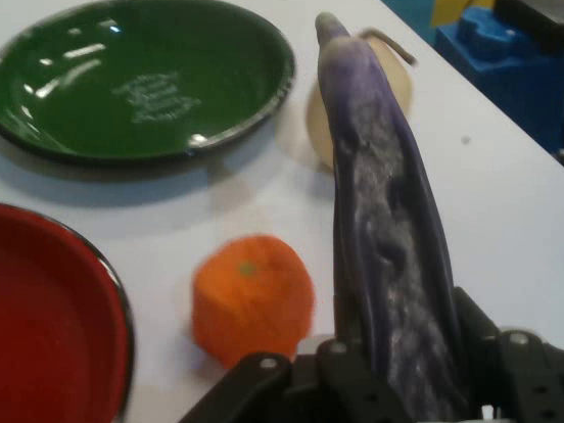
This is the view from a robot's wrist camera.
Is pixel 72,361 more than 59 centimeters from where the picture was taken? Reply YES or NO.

NO

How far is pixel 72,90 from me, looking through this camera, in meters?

0.486 meters

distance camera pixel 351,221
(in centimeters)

17.5 centimeters

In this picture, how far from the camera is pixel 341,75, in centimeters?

19.9 centimeters

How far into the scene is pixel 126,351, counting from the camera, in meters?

0.279 meters

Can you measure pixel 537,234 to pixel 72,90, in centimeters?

35.4 centimeters

